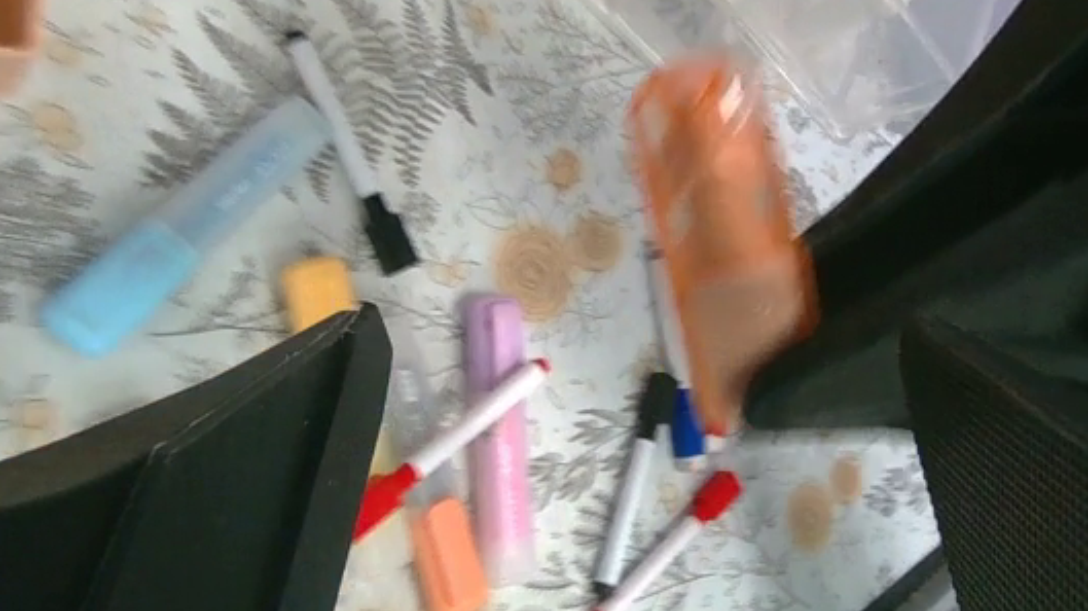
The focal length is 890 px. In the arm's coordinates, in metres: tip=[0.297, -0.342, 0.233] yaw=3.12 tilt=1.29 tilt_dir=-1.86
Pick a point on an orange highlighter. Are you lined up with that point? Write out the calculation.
Orange highlighter: at (710, 177)
Going straight down, the gripper lands at: (208, 406)
Offset right in the image ≈ -0.004 m
Offset up in the image ≈ 0.019 m
Image right, in the arm's axes = (cos(yaw), sin(yaw)) = (cos(3.12), sin(3.12)) = (-1.000, 0.022)
Image up, in the arm's axes = (-sin(yaw), cos(yaw)) = (-0.022, -1.000)
Move = offset right * image right + offset up * image up = -0.004 * (-1.000, 0.022) + 0.019 * (-0.022, -1.000) = (0.004, -0.019) m
Target = tip + move = (0.297, -0.342) + (0.004, -0.019) = (0.301, -0.361) m
Length of the move = sqrt(0.004^2 + (-0.019)^2) = 0.019 m
Lined up (within 0.02 m)? 0.019 < 0.02, so yes
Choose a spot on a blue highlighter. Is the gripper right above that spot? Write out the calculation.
Blue highlighter: at (105, 303)
Going straight down, the gripper lands at: (208, 406)
Offset right in the image ≈ -0.040 m
Offset up in the image ≈ 0.028 m
Image right, in the arm's axes = (cos(yaw), sin(yaw)) = (cos(3.12), sin(3.12)) = (-1.000, 0.022)
Image up, in the arm's axes = (-sin(yaw), cos(yaw)) = (-0.022, -1.000)
Move = offset right * image right + offset up * image up = -0.040 * (-1.000, 0.022) + 0.028 * (-0.022, -1.000) = (0.039, -0.029) m
Target = tip + move = (0.297, -0.342) + (0.039, -0.029) = (0.336, -0.371) m
Length of the move = sqrt(0.039^2 + (-0.029)^2) = 0.049 m
Lined up (within 0.02 m)? 0.049 >= 0.02, so no
